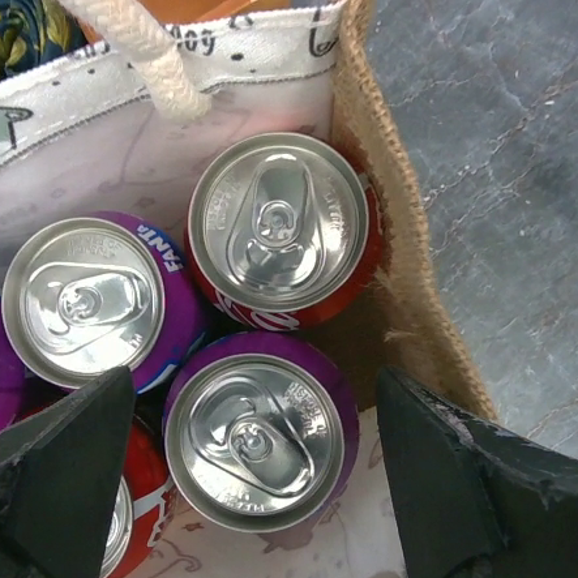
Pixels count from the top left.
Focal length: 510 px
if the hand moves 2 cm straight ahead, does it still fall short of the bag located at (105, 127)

Yes.

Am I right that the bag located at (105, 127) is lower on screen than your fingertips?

No.

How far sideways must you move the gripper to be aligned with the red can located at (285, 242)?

Right: 1.0 cm.

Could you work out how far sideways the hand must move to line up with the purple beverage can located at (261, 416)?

Right: 0.3 cm.

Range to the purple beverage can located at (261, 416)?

15.2 cm.

